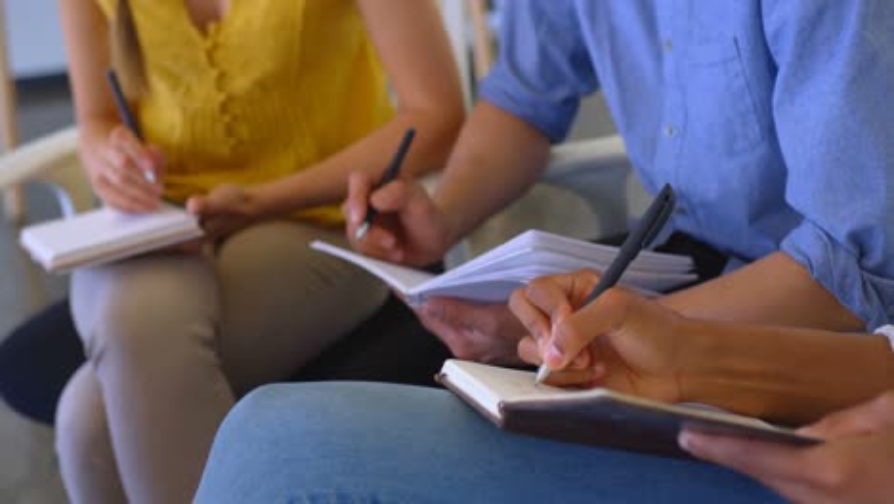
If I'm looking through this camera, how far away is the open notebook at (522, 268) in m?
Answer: 0.996
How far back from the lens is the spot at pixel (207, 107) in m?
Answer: 1.315
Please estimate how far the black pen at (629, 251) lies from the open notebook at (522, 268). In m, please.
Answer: 0.074
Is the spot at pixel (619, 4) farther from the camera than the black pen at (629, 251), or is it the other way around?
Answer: spot at pixel (619, 4)
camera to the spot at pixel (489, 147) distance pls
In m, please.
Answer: 1.262
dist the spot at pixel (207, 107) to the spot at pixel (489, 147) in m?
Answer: 0.236
